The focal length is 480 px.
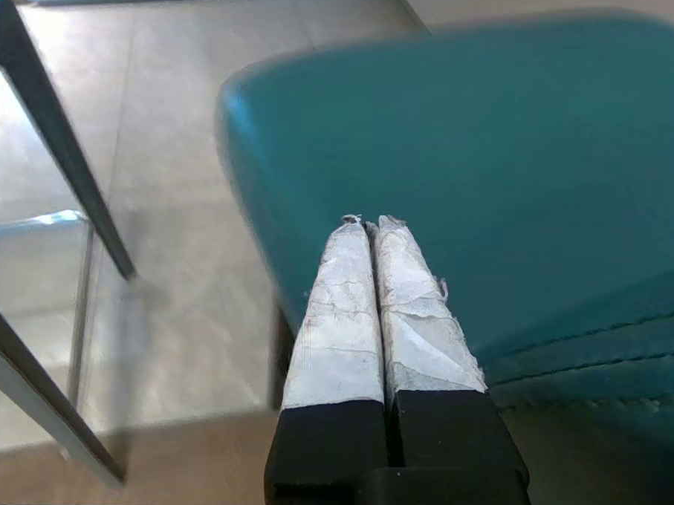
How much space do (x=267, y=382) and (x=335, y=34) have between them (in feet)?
4.460

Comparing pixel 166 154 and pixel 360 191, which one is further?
pixel 166 154

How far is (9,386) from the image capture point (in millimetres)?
485

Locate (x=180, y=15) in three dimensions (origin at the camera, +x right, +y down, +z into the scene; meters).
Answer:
(-0.586, -0.888, 1.798)

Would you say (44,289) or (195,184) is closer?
(44,289)

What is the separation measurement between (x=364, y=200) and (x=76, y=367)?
785mm

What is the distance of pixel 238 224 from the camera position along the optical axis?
1.118m

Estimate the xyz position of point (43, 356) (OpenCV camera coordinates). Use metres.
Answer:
(-0.545, 0.194, 0.868)

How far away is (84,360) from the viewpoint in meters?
0.871

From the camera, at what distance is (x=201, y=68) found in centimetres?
156.0

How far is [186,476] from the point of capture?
2.463 ft

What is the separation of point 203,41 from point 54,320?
3.787 feet

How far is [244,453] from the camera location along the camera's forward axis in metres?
0.780

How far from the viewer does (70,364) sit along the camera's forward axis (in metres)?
0.862

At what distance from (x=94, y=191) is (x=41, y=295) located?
29.9cm

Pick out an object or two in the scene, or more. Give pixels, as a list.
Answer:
- teal seat (517, 176)

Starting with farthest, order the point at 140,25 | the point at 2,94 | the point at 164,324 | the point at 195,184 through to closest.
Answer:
the point at 140,25 > the point at 2,94 > the point at 195,184 > the point at 164,324

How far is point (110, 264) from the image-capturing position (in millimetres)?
1022
